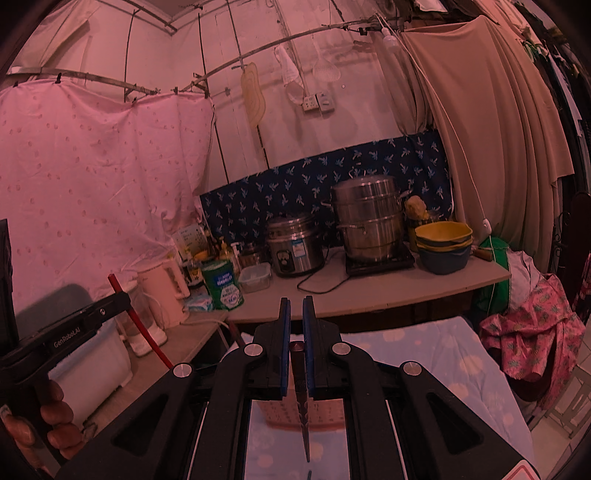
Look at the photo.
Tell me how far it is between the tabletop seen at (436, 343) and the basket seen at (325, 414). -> 329mm
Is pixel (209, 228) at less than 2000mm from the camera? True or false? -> true
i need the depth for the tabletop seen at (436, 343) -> 452mm
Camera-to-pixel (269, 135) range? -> 1244mm
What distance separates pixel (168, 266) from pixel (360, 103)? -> 1270mm
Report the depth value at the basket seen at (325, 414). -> 311mm
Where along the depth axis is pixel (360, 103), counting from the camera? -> 1091mm
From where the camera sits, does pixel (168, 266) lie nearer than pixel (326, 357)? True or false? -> false
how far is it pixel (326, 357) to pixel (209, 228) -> 1454mm
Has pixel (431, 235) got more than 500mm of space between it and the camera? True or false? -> true
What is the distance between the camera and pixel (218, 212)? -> 1352mm
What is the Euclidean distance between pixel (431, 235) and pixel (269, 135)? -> 1036mm
